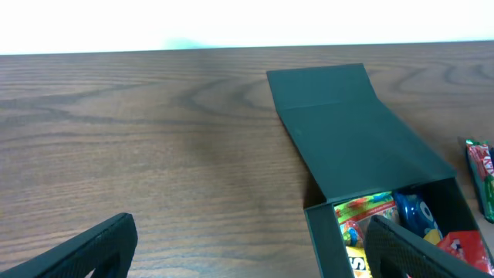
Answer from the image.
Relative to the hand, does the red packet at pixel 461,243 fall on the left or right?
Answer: right
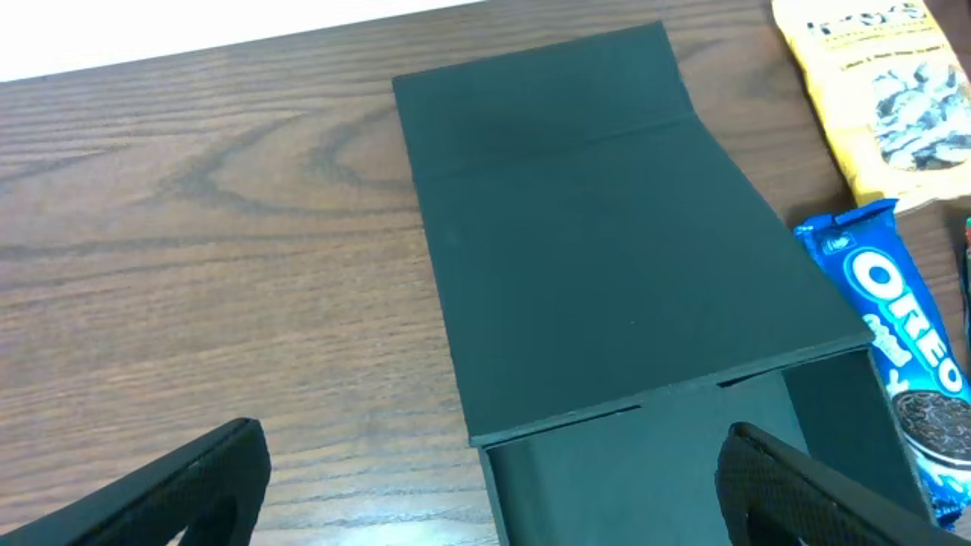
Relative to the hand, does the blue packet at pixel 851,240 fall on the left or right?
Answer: right
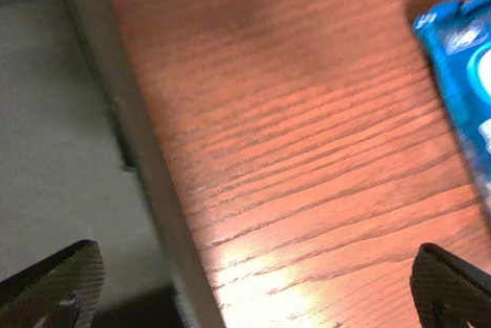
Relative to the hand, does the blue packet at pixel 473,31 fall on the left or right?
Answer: right
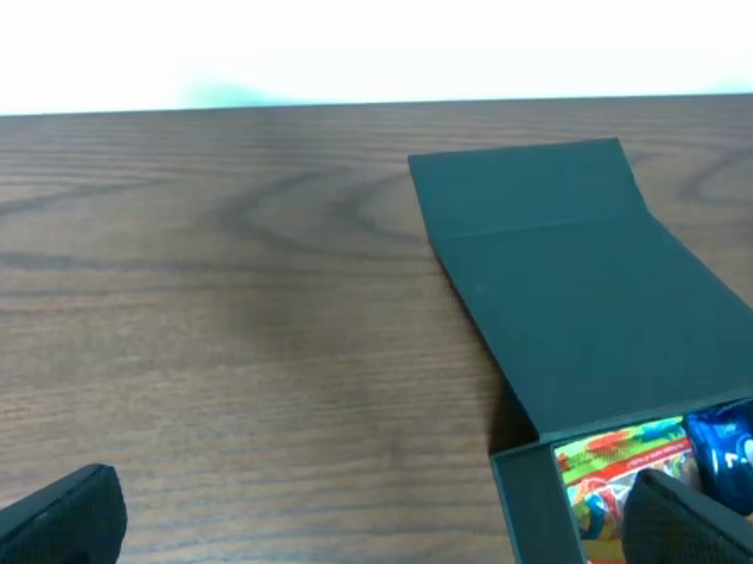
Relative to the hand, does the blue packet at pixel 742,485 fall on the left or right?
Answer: right
